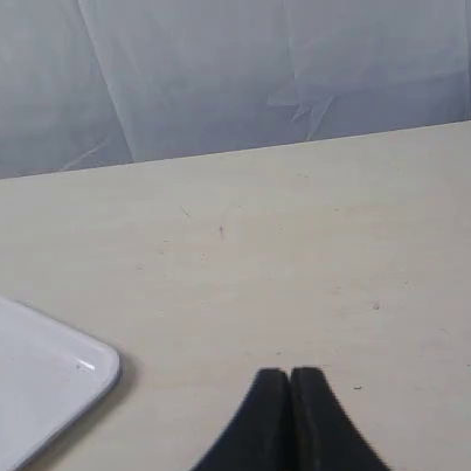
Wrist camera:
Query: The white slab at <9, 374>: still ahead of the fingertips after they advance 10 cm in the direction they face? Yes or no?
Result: Yes
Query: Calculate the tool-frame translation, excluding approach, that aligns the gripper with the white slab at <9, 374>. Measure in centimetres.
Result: 19.0 cm to the left, then 14.2 cm down
